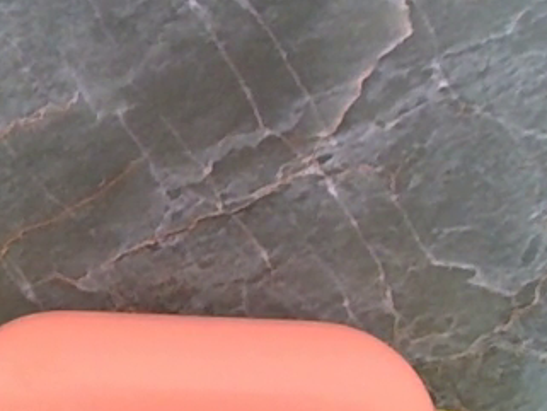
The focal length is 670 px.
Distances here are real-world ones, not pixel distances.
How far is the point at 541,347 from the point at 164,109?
0.197ft

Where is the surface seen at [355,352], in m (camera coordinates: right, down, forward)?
(0.009, 0.017, 0.077)

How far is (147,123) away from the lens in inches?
3.25

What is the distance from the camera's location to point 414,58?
8.4cm

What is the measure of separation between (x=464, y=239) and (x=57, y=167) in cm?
5.4

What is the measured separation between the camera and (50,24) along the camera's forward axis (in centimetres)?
7.8

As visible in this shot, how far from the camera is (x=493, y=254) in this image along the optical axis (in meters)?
0.092

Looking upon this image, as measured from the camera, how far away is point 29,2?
78 millimetres

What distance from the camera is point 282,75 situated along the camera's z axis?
0.083 metres

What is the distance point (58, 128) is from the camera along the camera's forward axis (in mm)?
81

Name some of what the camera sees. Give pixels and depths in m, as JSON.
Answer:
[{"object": "pink case", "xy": [184, 406], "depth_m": 0.070}]

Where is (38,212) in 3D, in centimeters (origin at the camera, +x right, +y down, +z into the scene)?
(-3.1, 0.1, 8.4)

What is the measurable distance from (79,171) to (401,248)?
43 millimetres

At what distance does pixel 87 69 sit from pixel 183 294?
3.2cm

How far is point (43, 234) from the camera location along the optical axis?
0.277 ft
